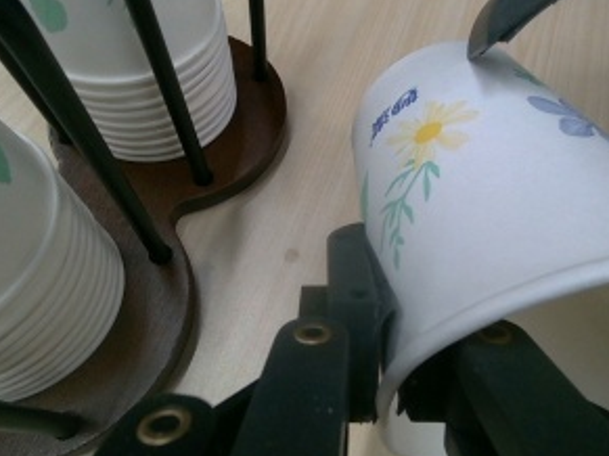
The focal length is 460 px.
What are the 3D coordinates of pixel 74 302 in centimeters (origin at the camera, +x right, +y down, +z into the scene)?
(-6.9, 2.2, 13.9)

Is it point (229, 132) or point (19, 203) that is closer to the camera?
point (19, 203)

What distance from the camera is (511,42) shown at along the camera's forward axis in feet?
0.846

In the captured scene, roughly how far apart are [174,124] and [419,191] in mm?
117

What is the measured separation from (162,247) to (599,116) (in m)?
0.229

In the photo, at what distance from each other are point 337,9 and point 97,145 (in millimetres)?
197

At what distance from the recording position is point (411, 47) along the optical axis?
0.253 metres

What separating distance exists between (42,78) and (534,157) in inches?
3.81

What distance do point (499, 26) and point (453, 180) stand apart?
0.036m

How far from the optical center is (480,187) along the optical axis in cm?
6.6

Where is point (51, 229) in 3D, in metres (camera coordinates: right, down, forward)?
(-0.067, 0.000, 0.124)

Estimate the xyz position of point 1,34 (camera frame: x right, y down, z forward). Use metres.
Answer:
(-0.057, -0.037, 0.089)

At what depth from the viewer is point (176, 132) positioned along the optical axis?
0.170m

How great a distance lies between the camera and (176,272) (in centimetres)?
17.6

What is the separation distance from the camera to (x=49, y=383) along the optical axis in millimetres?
152

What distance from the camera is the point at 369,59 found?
248 mm

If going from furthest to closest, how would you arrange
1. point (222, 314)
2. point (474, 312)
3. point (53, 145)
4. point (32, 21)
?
point (53, 145), point (222, 314), point (32, 21), point (474, 312)

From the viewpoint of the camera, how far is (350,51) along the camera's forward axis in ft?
0.825

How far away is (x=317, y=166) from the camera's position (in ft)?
0.702

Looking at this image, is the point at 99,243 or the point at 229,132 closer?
the point at 99,243

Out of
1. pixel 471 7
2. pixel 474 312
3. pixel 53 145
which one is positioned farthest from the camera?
pixel 471 7

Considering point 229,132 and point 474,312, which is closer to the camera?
point 474,312
